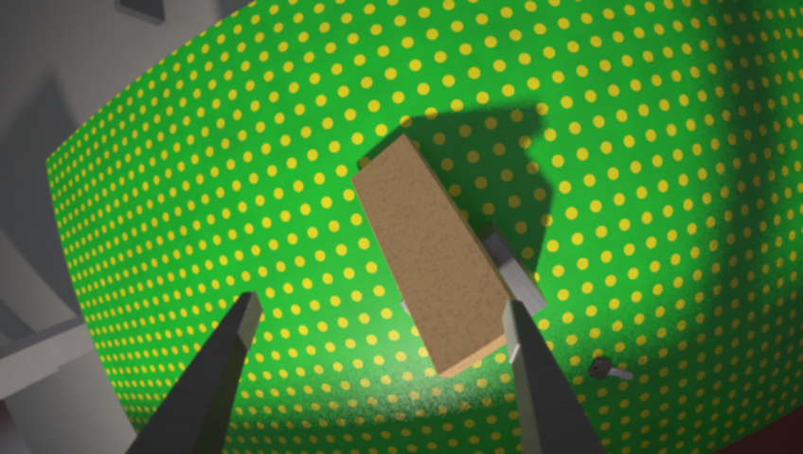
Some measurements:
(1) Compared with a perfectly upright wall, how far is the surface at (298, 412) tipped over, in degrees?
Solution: 90°
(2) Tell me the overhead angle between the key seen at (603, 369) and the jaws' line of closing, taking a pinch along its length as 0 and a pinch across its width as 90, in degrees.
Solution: 17°
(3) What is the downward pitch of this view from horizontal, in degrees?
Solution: 76°
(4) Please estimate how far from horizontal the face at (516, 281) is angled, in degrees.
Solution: 0°
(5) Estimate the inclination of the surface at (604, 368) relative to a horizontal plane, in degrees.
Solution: 1°
